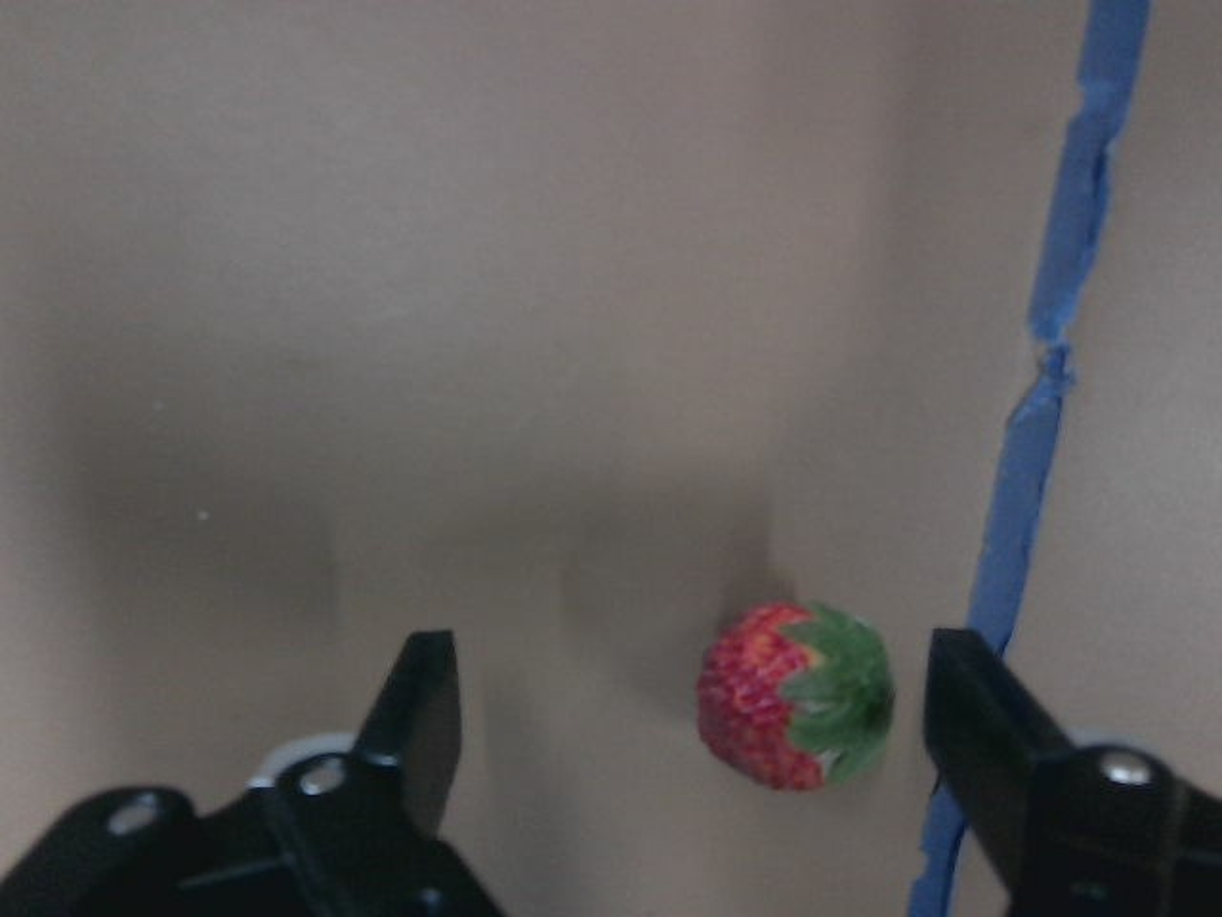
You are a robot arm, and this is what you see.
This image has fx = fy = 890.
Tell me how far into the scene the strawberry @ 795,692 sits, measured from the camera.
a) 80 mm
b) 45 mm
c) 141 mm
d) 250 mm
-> c
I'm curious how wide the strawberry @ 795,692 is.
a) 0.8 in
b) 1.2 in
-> b
